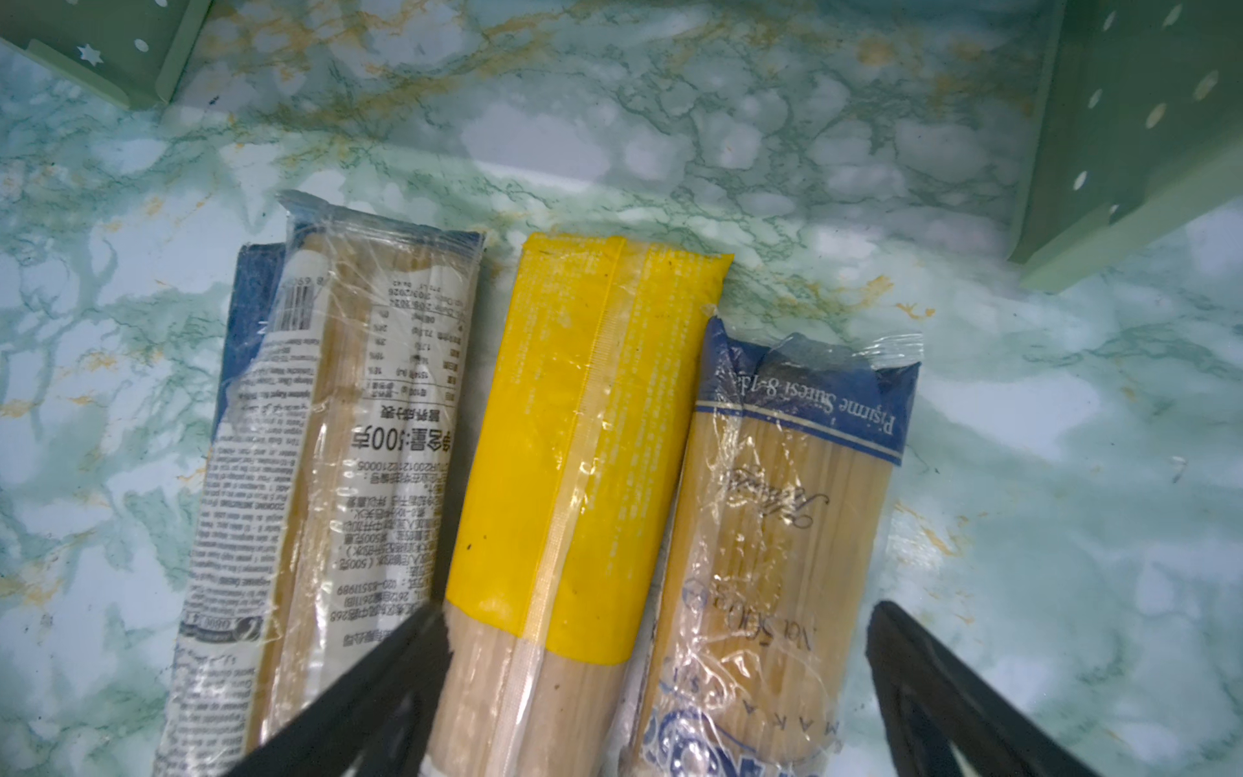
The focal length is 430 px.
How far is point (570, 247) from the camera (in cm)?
17.6
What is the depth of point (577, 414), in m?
0.159
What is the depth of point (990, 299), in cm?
16.6
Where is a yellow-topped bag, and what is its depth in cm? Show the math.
Position in the image: (610, 309)
Edge pixels: (468, 488), (661, 534)
Size in pixels = √((661 − 468)² + (534 − 488)²) = 198 px
Real size ≈ 7.5 cm
Depth = focal length × real size / size in pixels = 430 × 7.5 / 198 = 16.3 cm
